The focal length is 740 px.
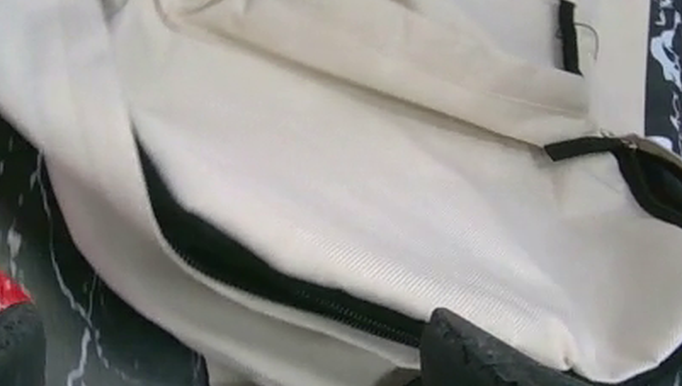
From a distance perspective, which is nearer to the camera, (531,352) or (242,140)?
(531,352)

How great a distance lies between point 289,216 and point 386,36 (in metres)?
0.145

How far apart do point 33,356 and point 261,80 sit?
0.210 meters

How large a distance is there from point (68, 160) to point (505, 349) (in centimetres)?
15.1

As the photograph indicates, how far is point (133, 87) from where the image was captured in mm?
279

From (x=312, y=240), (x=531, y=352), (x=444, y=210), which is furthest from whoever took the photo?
(x=444, y=210)

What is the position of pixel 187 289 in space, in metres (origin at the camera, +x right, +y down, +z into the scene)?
(-0.051, 0.032, 0.239)

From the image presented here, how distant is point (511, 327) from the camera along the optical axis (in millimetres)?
240

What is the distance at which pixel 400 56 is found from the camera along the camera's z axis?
34.4 centimetres

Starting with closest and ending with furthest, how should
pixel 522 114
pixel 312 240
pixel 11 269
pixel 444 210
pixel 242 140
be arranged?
pixel 312 240 < pixel 11 269 < pixel 242 140 < pixel 444 210 < pixel 522 114

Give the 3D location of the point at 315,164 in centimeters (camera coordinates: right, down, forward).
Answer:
(-1.2, -1.2, 31.6)

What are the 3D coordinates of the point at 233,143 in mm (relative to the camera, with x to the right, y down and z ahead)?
(-44, -20, 294)

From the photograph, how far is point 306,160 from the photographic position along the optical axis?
12.38 inches

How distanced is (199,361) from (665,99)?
365mm

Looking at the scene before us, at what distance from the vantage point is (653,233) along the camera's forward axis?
37.5 cm

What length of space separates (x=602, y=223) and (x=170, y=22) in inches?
9.46

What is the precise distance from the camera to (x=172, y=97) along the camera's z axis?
0.960ft

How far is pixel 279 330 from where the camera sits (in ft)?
0.813

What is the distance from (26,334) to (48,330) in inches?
6.16

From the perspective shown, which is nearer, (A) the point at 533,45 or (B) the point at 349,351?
(B) the point at 349,351

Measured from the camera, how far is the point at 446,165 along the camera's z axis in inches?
14.59

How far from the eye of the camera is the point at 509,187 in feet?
1.270

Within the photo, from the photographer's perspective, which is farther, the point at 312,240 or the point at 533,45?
the point at 533,45
